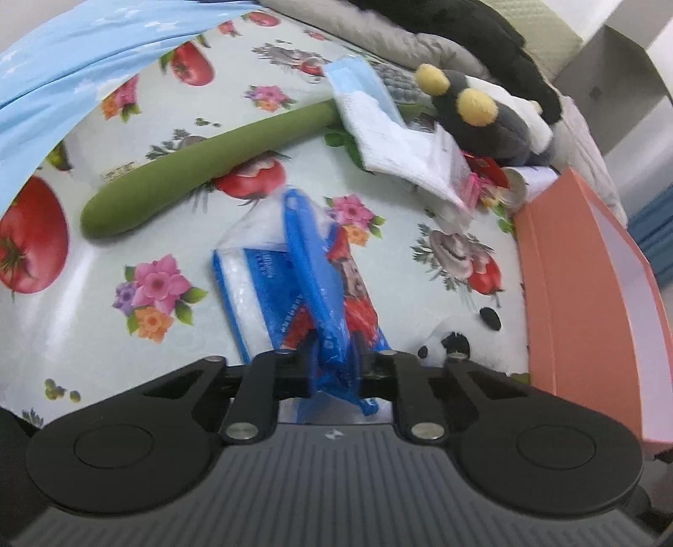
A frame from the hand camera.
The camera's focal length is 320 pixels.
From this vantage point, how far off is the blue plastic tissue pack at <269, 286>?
17.2 cm

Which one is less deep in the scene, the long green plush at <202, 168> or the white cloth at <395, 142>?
the long green plush

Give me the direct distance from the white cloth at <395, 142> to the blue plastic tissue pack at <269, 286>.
21.0 cm

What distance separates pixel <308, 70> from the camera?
39.5 cm

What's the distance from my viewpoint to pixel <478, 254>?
33.2 cm

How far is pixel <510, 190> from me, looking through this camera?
40.1 cm

